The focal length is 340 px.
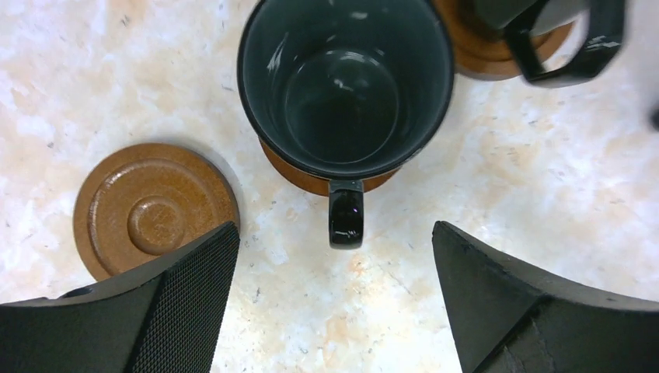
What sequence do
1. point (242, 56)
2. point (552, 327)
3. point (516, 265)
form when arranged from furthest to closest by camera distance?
1. point (242, 56)
2. point (516, 265)
3. point (552, 327)

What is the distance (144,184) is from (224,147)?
0.057 meters

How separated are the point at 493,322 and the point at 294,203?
0.528 ft

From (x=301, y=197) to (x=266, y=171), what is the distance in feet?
0.100

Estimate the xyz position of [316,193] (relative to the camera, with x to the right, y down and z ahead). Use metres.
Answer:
(-0.012, 0.004, 0.226)

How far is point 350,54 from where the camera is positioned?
0.699 feet

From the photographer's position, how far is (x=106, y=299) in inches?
2.54

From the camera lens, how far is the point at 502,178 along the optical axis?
0.236 meters

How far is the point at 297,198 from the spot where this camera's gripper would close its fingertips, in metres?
0.090

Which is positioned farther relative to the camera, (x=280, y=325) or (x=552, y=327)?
(x=280, y=325)

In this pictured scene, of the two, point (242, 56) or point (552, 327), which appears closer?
point (552, 327)

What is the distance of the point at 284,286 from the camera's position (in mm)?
236

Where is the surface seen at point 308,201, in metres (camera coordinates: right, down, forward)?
(-0.019, 0.011, 0.235)

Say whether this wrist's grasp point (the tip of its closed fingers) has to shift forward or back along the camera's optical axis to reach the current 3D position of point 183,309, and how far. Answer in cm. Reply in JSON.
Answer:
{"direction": "back", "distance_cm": 5.5}

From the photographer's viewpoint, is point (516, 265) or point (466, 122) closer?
point (516, 265)

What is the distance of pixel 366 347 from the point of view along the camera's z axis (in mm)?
239

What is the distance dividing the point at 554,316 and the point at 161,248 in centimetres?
22.8

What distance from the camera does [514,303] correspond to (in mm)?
83

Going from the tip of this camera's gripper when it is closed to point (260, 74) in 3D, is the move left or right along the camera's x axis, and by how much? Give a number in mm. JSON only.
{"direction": "left", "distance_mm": 34}

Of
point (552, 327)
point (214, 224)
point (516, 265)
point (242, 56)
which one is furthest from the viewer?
point (214, 224)

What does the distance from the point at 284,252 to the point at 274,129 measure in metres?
0.112

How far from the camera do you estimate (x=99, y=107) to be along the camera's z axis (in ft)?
0.757

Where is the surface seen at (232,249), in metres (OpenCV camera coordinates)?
(-0.043, 0.027, 0.141)

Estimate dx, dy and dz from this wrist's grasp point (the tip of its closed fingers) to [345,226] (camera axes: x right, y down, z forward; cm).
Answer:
(0.5, -0.2, 0.1)

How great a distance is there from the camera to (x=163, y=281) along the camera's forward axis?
0.083 meters

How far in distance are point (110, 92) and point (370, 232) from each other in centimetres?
20.5

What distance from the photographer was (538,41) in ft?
0.730
